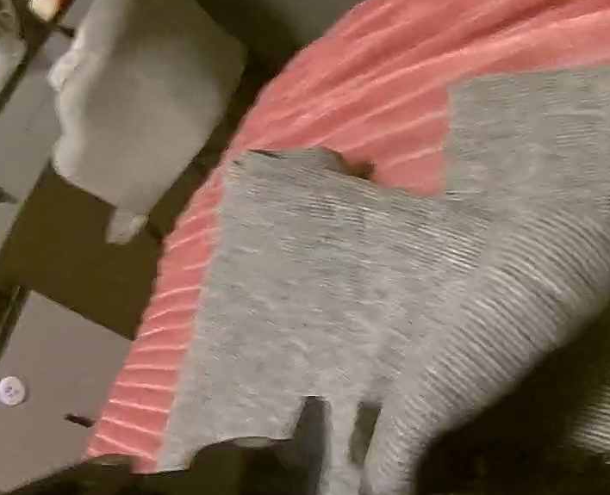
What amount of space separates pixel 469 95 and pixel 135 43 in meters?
0.953

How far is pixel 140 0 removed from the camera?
102.9cm

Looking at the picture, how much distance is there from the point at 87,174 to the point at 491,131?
3.384ft

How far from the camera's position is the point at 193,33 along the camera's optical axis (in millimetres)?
1125

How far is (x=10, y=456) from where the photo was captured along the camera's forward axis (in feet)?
3.679

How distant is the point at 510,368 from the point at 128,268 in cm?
127.7

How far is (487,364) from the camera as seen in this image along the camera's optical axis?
0.339ft

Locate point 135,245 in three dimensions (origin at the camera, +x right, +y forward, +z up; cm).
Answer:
(-35.8, 133.5, 0.5)

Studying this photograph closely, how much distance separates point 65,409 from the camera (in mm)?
1181

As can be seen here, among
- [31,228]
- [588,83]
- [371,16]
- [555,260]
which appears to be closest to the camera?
[555,260]

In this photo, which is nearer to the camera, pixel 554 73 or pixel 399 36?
pixel 554 73

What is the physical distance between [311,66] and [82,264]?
103.2 cm

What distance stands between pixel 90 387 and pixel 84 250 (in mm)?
277

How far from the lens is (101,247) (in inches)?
50.86

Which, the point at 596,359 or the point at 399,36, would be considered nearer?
the point at 596,359

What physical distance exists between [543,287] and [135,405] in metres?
0.310

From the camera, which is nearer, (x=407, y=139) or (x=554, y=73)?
(x=554, y=73)

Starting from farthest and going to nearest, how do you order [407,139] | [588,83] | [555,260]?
[407,139] → [588,83] → [555,260]

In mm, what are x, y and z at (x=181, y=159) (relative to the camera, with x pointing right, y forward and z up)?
(-225, 1155, 159)

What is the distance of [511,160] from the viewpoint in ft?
0.589

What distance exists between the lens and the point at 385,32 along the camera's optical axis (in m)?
0.282

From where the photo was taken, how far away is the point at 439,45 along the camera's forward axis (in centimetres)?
24.5

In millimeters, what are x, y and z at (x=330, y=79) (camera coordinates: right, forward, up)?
(12, 320, 85)
